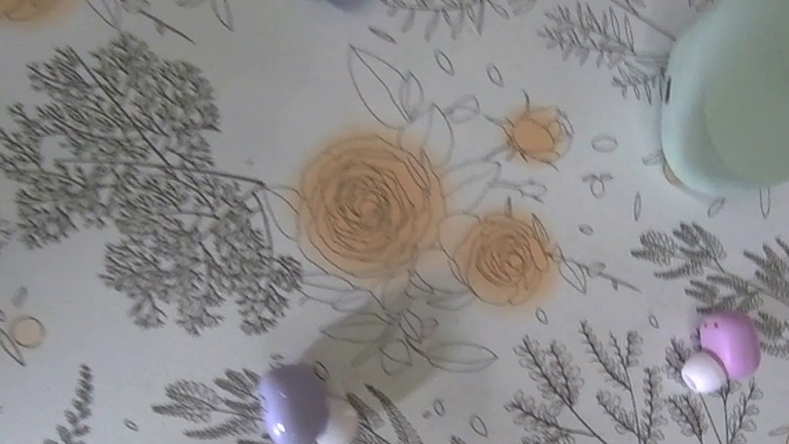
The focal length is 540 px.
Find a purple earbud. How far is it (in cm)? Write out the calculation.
Location: (730, 354)
Edge pixels: (684, 365), (756, 333)
Size in the image = sqrt((756 - 684)**2 + (365 - 333)**2) = 79 px
Real size ~ 2.2 cm
Depth = focal length * real size / size in the image = 540 * 2.2 / 79 = 15.0 cm
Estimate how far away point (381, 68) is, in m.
0.151
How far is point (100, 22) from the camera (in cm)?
13.6
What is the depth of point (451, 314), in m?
0.154
